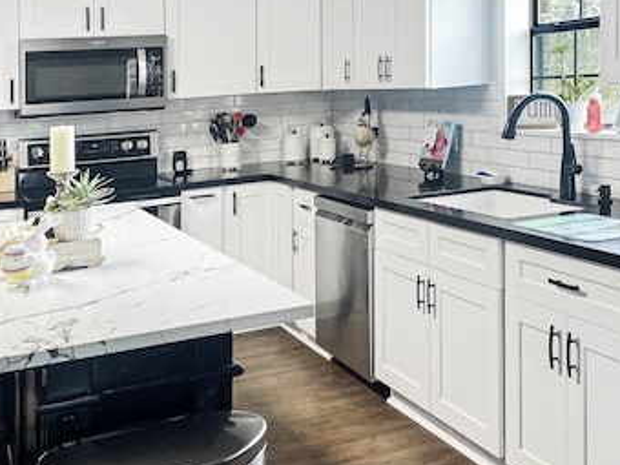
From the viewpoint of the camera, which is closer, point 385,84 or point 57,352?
point 57,352

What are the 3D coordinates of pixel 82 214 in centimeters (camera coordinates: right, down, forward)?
(-70, -6, 274)

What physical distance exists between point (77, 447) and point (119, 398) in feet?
0.62

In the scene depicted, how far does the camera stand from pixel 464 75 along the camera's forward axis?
4.19 meters

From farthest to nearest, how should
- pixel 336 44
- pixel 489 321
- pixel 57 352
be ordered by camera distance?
pixel 336 44 > pixel 489 321 > pixel 57 352

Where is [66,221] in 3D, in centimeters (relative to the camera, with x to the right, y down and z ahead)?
(-74, -3, 272)

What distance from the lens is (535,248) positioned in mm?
2912

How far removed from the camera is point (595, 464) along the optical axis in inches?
108

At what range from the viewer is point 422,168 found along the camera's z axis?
4.53 metres

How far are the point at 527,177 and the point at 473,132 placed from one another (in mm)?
497

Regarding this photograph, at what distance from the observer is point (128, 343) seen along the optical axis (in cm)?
196

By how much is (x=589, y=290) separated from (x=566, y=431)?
493 mm

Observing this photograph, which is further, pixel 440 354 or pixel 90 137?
pixel 90 137

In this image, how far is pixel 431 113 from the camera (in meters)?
4.81

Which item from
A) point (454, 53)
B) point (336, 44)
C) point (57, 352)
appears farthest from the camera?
point (336, 44)

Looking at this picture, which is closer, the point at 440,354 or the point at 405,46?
the point at 440,354

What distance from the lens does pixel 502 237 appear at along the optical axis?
3077mm

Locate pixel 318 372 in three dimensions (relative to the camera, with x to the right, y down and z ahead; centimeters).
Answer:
(4, 72, 457)

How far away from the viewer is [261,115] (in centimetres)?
578

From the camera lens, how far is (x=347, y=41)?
497cm

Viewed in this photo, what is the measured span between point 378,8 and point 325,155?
121 centimetres

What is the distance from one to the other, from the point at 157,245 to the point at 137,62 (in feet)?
7.72

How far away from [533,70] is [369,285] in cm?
130
